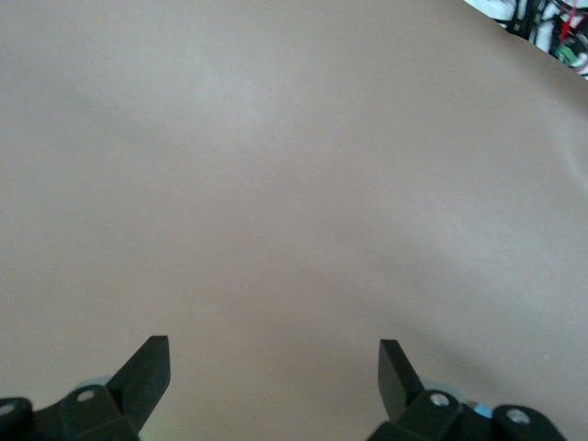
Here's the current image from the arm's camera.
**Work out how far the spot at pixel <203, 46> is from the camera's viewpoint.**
~542 mm.

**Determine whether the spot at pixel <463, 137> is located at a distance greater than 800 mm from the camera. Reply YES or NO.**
NO.

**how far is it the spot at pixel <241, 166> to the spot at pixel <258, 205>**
~67 mm.

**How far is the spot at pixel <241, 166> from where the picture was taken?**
~568 mm.

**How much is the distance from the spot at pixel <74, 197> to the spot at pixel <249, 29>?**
~390 mm.

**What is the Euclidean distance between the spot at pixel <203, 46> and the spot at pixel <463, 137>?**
~424 mm.

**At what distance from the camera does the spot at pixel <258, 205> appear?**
~576 mm.

